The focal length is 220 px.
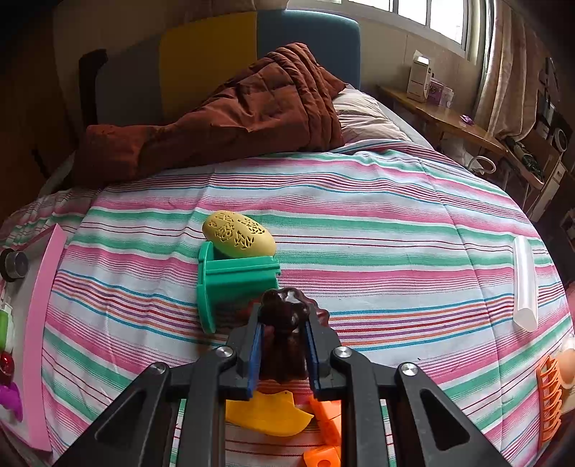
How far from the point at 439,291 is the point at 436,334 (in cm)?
4.6

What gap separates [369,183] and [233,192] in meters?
0.177

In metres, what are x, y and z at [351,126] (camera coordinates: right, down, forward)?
(0.133, -0.241, 0.366)

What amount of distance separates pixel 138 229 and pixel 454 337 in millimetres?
348

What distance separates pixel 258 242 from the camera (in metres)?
0.179

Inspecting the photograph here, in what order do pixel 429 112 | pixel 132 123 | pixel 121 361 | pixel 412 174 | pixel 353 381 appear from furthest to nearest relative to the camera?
pixel 132 123, pixel 429 112, pixel 412 174, pixel 121 361, pixel 353 381

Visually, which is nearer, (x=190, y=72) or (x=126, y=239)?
(x=126, y=239)

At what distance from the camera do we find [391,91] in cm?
70.5

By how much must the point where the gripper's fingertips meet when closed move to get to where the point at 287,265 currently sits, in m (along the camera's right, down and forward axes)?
(0.003, -0.023, 0.066)

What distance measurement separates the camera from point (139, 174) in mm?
269

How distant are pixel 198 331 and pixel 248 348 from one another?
95 mm

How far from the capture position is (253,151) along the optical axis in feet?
0.964

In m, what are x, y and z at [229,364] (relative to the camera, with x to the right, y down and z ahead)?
(-0.020, 0.043, 0.073)

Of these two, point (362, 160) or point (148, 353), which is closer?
point (148, 353)

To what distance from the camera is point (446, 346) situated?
14.1 cm

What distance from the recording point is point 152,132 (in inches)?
10.87

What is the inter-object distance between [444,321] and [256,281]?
17.2 centimetres

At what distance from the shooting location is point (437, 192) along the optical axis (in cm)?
26.8

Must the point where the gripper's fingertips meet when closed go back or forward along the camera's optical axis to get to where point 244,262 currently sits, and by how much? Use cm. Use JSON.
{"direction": "forward", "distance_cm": 2.8}

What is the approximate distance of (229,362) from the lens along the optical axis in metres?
0.074

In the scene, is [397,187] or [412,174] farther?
[412,174]

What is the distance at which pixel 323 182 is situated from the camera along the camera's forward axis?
0.845 ft

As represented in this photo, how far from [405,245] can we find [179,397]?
9.12 inches

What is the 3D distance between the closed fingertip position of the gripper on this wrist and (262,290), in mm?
30

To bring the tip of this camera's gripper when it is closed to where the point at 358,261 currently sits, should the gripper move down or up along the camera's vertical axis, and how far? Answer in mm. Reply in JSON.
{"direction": "up", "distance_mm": 27}

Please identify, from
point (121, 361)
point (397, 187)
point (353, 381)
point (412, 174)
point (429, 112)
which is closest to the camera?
point (353, 381)

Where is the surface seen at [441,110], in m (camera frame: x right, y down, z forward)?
(0.695, -0.612, 0.628)
